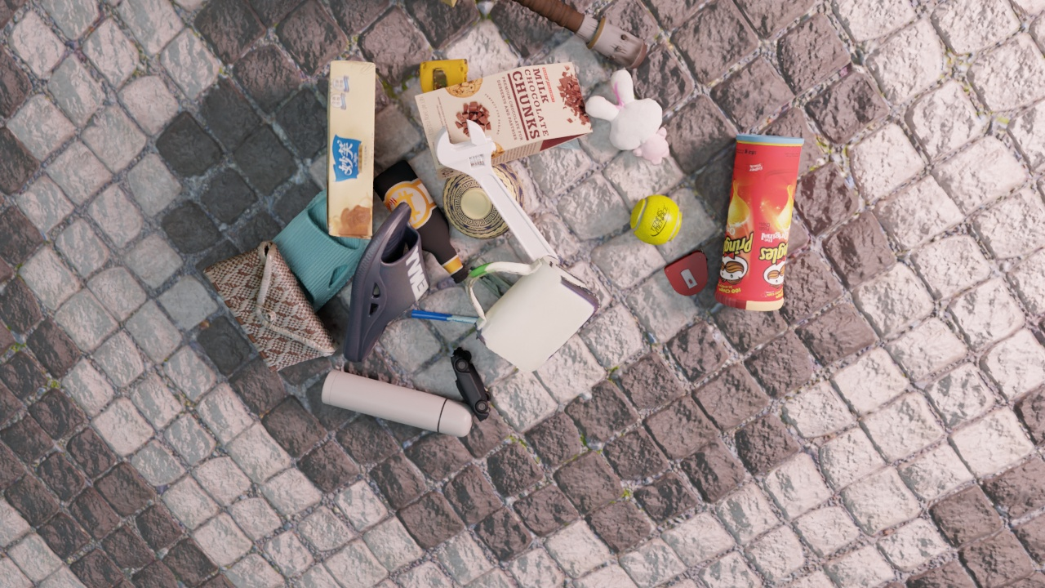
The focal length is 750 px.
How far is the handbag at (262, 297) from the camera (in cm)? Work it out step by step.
Edges: (237, 255), (304, 361)
Actual size across the view ~ 17.6 cm
Apparent size = sqrt((304 - 237)**2 + (361 - 255)**2) = 125 px
Depth = focal length * actual size / apparent size = 750 * 17.6 / 125 = 105.6 cm
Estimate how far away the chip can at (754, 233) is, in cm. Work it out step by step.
Edges: (769, 135), (747, 310)
Actual size across the view ~ 22.4 cm
Apparent size = sqrt((769 - 747)**2 + (310 - 135)**2) = 176 px
Depth = focal length * actual size / apparent size = 750 * 22.4 / 176 = 95.5 cm
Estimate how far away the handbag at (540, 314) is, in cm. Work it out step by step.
Edges: (472, 269), (553, 354)
Actual size across the view ~ 15.8 cm
Apparent size = sqrt((553 - 472)**2 + (354 - 269)**2) = 117 px
Depth = focal length * actual size / apparent size = 750 * 15.8 / 117 = 101.3 cm
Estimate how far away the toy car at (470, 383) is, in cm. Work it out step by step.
Edges: (454, 349), (485, 419)
Actual size across the view ~ 11.2 cm
Apparent size = sqrt((485 - 454)**2 + (419 - 349)**2) = 77 px
Depth = focal length * actual size / apparent size = 750 * 11.2 / 77 = 109.1 cm
